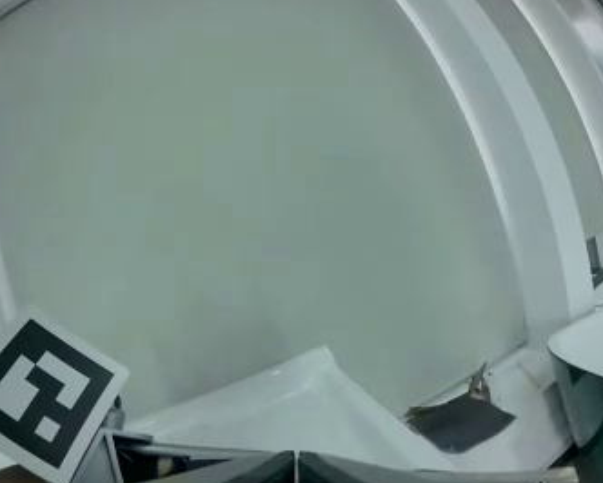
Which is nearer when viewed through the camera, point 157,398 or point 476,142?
point 157,398

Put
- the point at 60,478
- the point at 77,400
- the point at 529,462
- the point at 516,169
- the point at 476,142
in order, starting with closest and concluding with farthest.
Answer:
the point at 60,478 < the point at 77,400 < the point at 529,462 < the point at 516,169 < the point at 476,142

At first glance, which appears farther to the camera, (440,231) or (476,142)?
(476,142)

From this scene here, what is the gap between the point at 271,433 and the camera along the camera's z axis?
35.7 cm

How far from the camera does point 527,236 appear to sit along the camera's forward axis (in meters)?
0.834

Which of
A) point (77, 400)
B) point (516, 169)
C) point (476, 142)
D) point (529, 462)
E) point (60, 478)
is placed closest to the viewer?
point (60, 478)

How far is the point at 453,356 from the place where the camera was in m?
0.778

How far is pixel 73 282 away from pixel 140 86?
1.945ft

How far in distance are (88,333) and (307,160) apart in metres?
0.758

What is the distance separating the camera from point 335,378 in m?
0.424

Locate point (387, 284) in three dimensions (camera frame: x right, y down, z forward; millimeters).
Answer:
(249, 116, 768)

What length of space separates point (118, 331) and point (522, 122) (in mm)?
1353

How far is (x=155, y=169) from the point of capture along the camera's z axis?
0.702m

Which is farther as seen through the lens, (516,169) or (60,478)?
(516,169)

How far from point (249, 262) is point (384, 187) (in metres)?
0.446

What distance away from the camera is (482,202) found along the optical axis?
2.934 feet

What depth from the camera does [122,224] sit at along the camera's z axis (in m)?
0.659

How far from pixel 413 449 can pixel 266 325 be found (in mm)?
512

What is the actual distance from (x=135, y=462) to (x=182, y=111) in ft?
2.768

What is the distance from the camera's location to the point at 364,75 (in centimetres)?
88.2

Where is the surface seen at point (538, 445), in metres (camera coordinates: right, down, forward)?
(0.713, 0.537, 0.505)

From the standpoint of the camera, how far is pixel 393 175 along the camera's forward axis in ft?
2.731

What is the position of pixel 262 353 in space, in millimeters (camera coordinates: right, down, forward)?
(-102, 286, 664)
